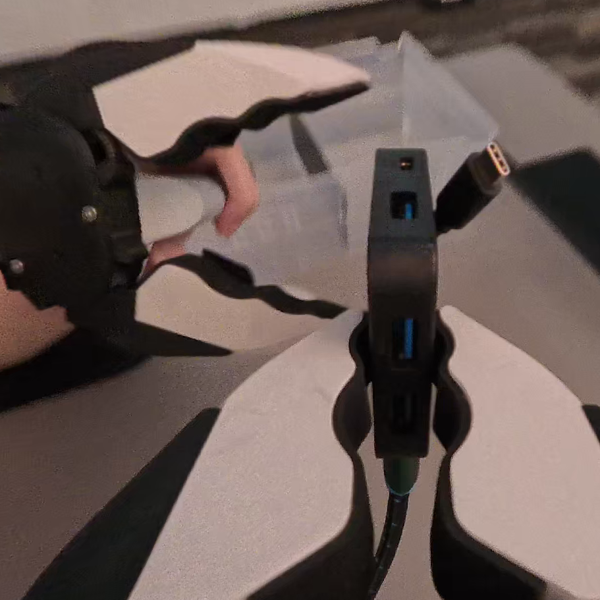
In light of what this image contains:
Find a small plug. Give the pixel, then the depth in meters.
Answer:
(482, 173), 0.109 meters

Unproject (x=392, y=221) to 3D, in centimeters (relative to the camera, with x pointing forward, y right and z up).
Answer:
(10.3, 1.9, 1.5)

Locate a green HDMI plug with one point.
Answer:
(402,469)

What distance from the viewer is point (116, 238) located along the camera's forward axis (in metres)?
0.220

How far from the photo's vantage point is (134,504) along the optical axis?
8.1 centimetres

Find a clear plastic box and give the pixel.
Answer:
(318,192)

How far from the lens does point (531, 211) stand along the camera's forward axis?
52.7 cm

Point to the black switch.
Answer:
(402,261)

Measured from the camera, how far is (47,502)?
0.401m

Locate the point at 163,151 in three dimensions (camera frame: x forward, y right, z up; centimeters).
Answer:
(20.0, -4.2, 4.9)

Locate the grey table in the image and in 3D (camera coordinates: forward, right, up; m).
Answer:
(17,466), at (0.426, -0.195, -0.124)

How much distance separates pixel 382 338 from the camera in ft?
0.341

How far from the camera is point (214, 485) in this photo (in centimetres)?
8.2

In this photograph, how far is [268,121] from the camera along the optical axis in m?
0.192

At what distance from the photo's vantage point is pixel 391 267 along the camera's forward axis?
96 millimetres
